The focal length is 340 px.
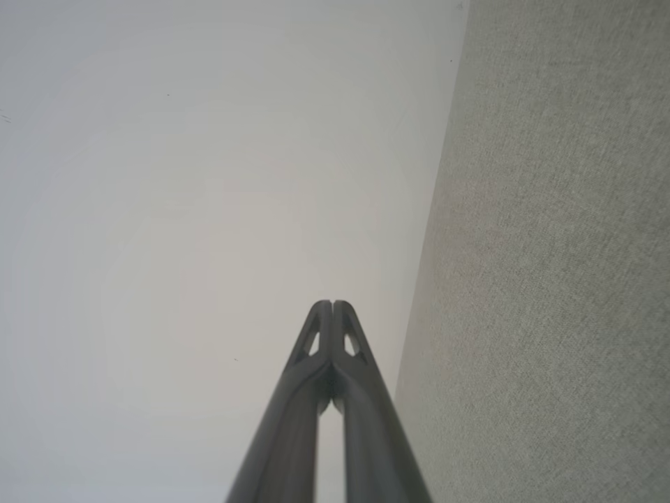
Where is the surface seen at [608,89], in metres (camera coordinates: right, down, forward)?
(0.118, -0.070, 0.146)

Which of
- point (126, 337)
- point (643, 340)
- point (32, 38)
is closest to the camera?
point (643, 340)

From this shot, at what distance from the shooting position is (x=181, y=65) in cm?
44.9

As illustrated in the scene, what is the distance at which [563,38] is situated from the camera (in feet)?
0.570

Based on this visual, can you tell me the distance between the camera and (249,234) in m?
0.560

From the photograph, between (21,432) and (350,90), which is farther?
(21,432)

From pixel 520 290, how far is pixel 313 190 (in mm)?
384

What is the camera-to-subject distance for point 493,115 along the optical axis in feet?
0.814

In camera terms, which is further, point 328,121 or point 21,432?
point 21,432

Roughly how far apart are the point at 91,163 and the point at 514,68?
1.762ft

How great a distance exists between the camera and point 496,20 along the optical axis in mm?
253

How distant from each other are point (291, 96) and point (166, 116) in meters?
0.177

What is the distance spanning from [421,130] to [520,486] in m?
0.464

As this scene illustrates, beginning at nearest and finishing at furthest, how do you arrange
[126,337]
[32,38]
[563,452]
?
[563,452] < [32,38] < [126,337]

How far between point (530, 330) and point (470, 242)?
0.324ft

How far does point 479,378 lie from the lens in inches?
10.20

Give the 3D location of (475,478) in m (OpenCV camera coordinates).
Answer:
(0.110, 0.178, 0.268)

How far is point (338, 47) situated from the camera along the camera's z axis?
470 mm

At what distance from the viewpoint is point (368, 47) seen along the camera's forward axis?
1.561 ft

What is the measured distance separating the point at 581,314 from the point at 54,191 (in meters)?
0.638

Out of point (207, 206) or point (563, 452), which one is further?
point (207, 206)

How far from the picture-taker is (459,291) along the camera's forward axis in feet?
1.000

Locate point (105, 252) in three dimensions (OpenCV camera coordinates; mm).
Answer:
(-370, 2, 545)
